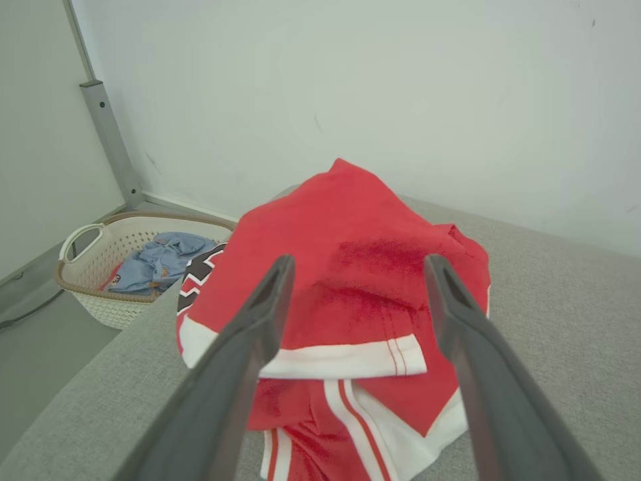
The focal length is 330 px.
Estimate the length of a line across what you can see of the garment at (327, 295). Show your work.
Physical size ≈ 19.2 cm
Edge pixels: (265, 203), (436, 458)
Size in the image = √((436 − 265)² + (458 − 203)²) = 307 px
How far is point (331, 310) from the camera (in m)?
0.197
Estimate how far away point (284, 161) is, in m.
0.677
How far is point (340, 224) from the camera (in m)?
0.193
